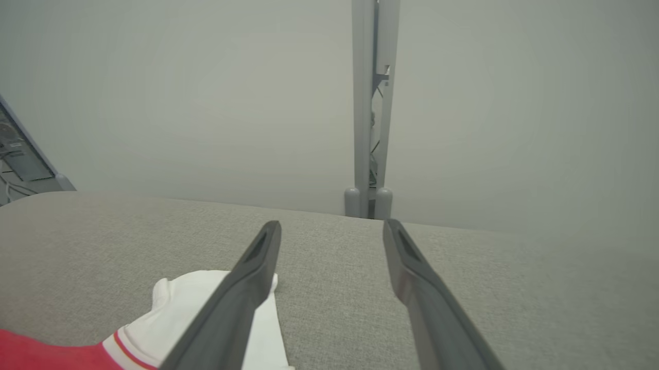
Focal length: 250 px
Depth ordering question: pixel (448, 72) in front of pixel (395, 135) relative to the camera? Return JSON.
=> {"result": true}
For this image, is pixel (455, 177) less than 12 in away from the camera? Return JSON.
=> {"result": false}
dist pixel (455, 177) to pixel (395, 135)? (in inches) Return JSON.
=> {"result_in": 6.1}
